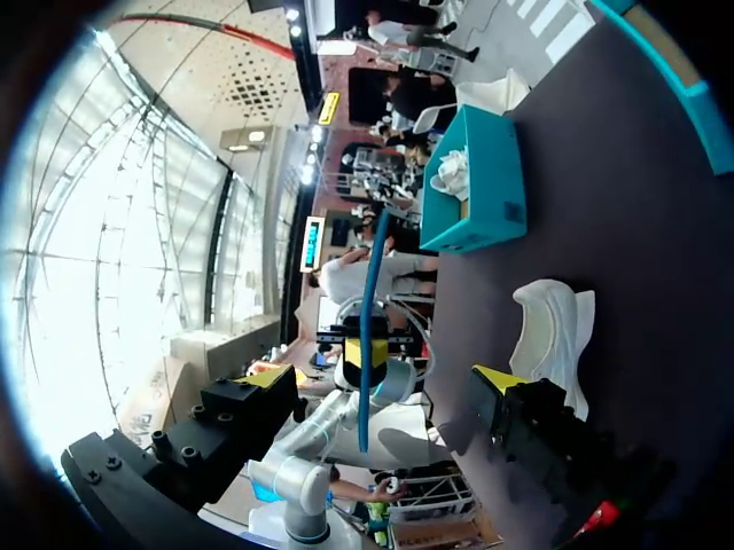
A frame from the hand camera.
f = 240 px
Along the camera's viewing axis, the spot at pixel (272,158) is 5.691 m out.
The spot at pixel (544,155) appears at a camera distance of 0.350 m.
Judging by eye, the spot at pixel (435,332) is 0.966 m from the camera.
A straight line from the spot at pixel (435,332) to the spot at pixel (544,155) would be 0.776 m long.
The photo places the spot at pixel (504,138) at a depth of 0.423 m.
